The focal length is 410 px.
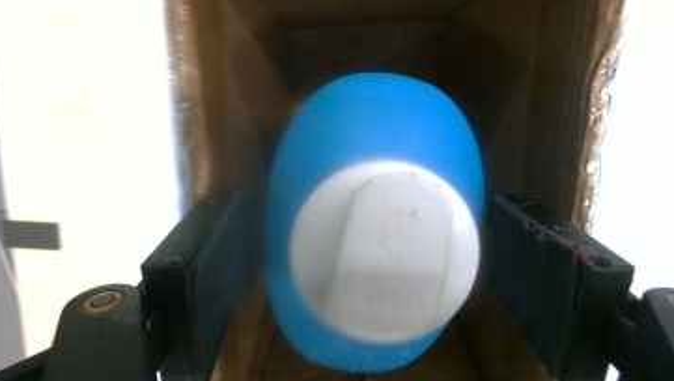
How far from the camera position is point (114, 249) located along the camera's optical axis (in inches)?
11.79

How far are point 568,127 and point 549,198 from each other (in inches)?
0.87

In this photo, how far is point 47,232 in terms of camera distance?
0.301 meters

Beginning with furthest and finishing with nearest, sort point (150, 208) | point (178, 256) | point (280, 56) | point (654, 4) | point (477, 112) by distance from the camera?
point (150, 208)
point (654, 4)
point (280, 56)
point (477, 112)
point (178, 256)

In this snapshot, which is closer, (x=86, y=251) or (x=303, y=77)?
(x=303, y=77)

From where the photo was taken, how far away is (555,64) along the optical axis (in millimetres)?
109

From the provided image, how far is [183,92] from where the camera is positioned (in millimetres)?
95

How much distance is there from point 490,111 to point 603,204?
0.512ft

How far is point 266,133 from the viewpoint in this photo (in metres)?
0.170

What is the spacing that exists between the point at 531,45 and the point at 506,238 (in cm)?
6.9

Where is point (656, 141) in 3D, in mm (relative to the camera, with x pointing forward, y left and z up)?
(251, -195, 30)

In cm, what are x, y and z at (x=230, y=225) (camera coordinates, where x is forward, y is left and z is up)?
(8.4, 2.2, -0.7)

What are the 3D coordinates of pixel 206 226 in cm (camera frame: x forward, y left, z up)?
(7.8, 2.5, -0.7)

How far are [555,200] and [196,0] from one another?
9.5 cm

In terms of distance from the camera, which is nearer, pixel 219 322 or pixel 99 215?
pixel 219 322

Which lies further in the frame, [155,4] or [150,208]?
[150,208]

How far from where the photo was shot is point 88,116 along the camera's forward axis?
0.282 meters

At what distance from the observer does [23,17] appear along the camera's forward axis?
0.892 ft

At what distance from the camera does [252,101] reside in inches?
5.85

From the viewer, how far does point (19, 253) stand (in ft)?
1.002

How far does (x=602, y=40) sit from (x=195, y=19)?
93 mm

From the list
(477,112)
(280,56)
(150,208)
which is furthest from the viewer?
(150,208)
